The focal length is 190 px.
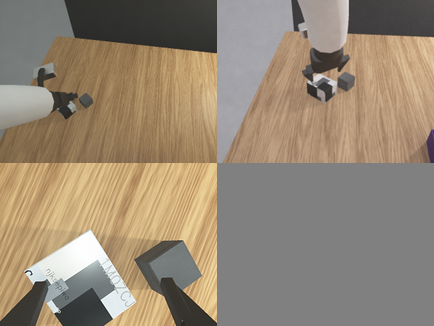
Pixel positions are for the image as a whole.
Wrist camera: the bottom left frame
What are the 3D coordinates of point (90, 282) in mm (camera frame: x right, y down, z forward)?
(-12, 26, 127)

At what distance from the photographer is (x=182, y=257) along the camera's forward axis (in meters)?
0.148

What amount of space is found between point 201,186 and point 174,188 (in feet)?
0.099

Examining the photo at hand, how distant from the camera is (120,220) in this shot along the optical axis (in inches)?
6.80

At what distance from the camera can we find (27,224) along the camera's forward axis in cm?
15.7

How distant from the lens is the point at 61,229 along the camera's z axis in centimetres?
16.2

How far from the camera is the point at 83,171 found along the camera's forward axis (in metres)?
0.166

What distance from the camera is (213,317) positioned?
0.193 metres

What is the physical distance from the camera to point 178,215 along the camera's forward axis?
18.4 cm

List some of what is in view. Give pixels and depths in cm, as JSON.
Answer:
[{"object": "box", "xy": [82, 286], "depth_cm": 12.5}, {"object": "cube", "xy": [168, 264], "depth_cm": 14.5}]

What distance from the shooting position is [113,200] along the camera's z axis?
0.562 ft

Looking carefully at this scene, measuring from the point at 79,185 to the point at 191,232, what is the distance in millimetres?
118

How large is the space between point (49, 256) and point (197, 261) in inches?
5.72

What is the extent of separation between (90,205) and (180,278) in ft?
0.321

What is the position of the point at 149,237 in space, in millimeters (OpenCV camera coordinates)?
(40, -6, 179)
